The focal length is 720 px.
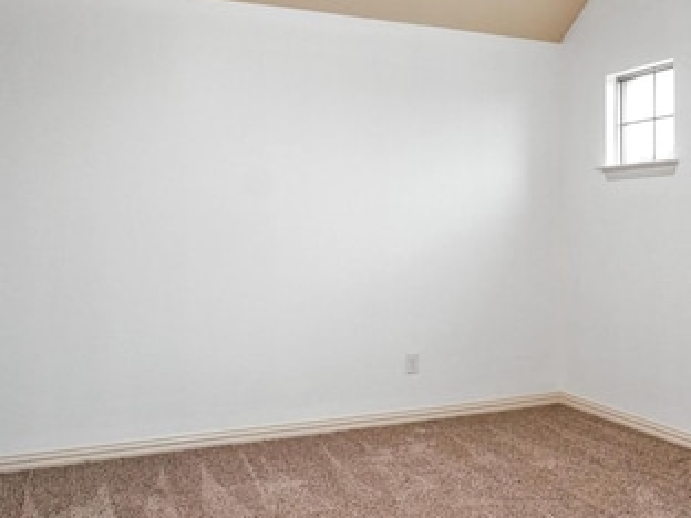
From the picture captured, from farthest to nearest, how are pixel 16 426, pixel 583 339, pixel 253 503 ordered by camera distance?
pixel 583 339
pixel 16 426
pixel 253 503

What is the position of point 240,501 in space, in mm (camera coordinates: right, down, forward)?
(-433, 1038, 3243)

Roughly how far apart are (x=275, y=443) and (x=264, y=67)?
209 centimetres

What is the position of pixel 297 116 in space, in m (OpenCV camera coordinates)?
(-0.26, -0.83, 4.18)

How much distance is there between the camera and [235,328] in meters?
4.13

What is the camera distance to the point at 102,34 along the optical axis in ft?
12.6

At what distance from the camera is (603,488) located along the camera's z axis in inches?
126

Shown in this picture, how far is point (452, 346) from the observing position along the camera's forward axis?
4569 mm

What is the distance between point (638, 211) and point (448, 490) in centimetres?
198

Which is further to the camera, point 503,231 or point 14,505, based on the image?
point 503,231

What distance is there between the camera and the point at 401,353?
14.6ft

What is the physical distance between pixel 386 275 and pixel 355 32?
4.85ft

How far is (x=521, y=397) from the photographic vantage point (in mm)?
4717

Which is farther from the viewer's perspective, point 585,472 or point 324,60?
point 324,60

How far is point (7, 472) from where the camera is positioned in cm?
375

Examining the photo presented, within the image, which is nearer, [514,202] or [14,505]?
[14,505]

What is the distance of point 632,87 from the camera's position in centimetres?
424

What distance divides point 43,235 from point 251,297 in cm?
108

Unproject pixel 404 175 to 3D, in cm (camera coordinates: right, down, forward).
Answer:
(38, -52, 443)

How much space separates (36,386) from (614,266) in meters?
3.24

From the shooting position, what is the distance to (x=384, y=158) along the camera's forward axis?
14.3 ft

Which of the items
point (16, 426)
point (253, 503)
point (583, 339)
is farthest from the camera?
point (583, 339)

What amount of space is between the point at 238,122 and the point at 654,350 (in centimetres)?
268
